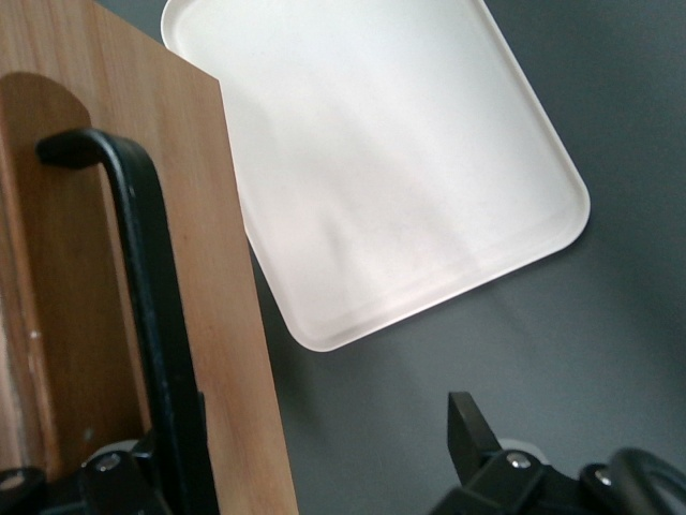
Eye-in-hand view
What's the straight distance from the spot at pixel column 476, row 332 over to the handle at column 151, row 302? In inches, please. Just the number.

11.2

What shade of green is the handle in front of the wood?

The handle isn't green; it is black.

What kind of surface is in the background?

A plain dark grey surface

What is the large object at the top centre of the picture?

A white tray with rounded corners

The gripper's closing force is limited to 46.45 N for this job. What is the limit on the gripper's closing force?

46.45 N

